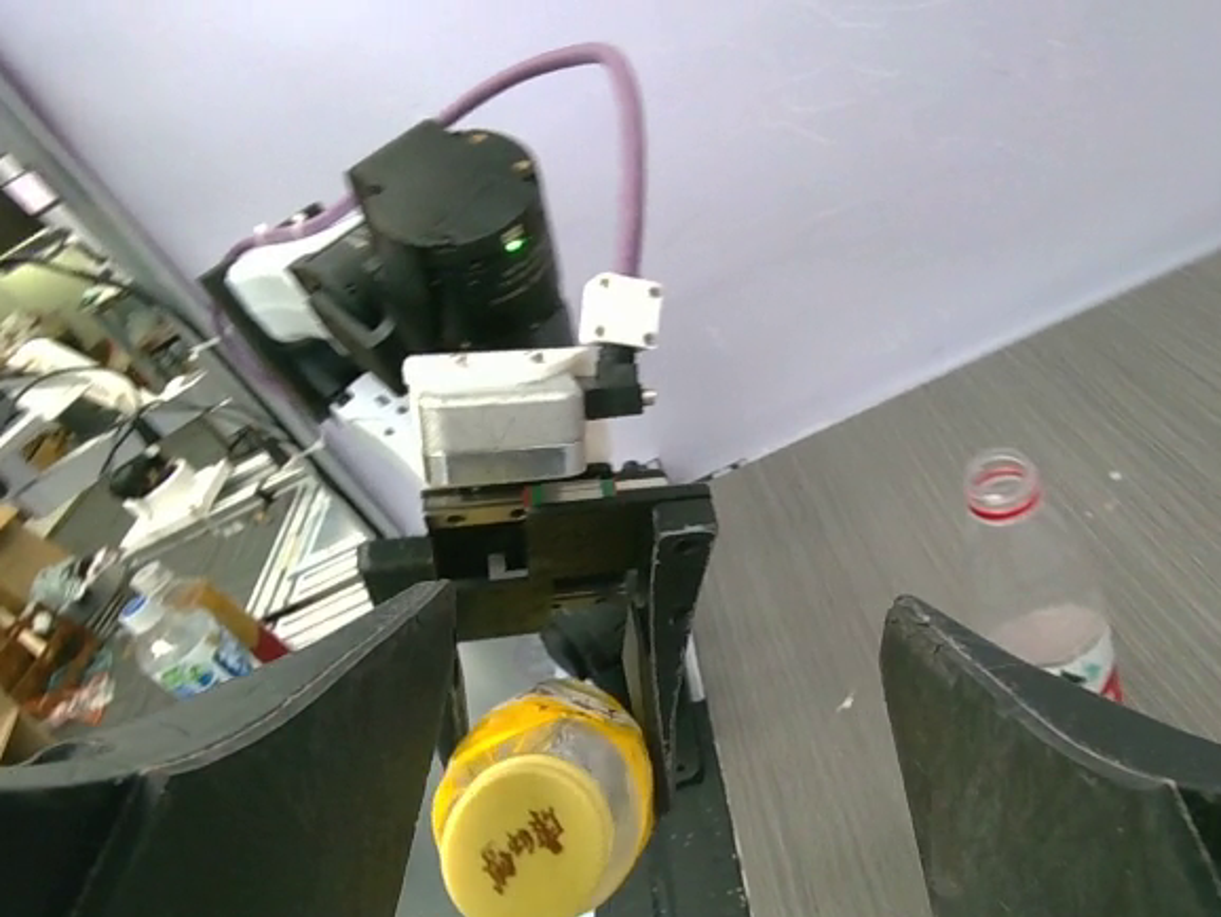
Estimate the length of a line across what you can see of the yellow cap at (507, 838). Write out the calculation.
Physical span ≈ 3.0 cm
Endpoints: (450, 811), (599, 881)
Apparent span = √((599 − 450)² + (881 − 811)²) = 165 px
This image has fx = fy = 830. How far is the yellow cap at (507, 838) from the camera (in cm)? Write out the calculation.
Depth = focal length × physical span ÷ apparent span = 830 × 3.0 ÷ 165 = 15.1 cm
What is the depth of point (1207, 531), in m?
0.551
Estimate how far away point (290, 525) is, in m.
1.188
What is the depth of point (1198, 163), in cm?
77.9
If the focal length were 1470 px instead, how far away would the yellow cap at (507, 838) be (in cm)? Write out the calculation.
Depth = focal length × physical span ÷ apparent span = 1470 × 3.0 ÷ 165 = 26.7 cm
